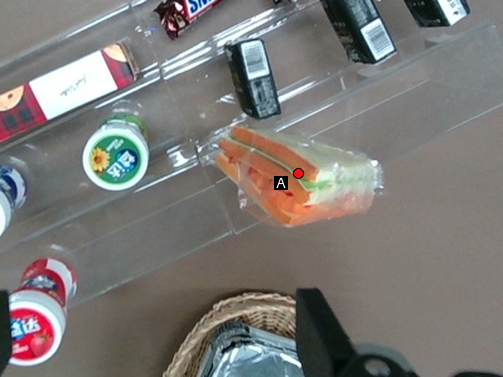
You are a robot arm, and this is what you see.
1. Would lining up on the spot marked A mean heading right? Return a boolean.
True
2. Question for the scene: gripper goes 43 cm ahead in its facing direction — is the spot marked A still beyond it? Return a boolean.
False
